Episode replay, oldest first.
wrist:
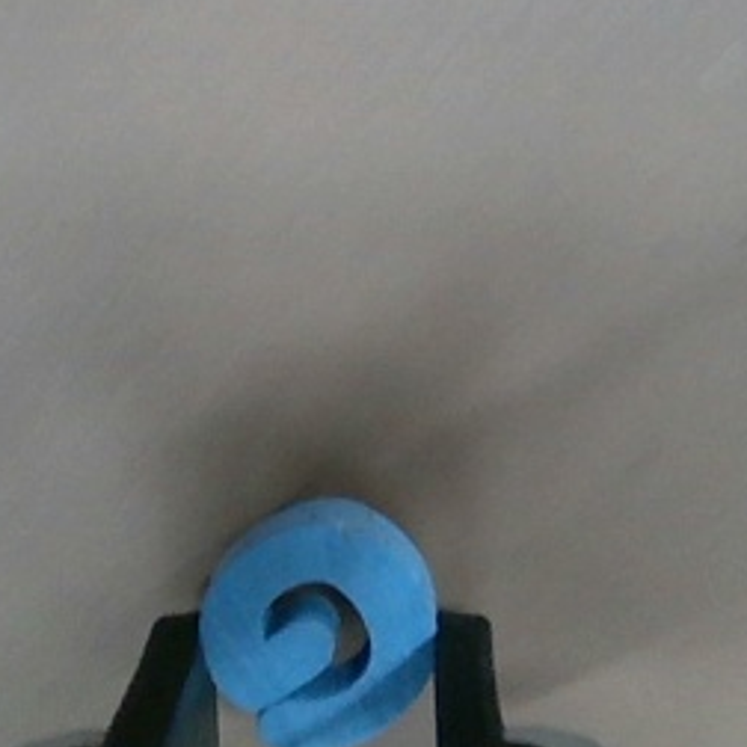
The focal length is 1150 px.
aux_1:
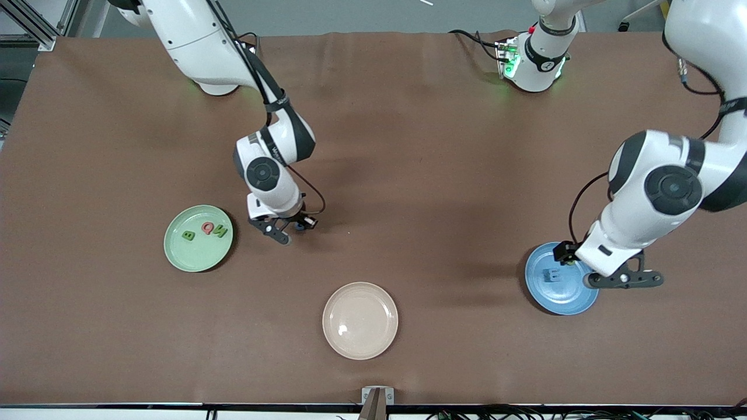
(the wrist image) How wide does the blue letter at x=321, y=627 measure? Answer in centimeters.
3 cm.
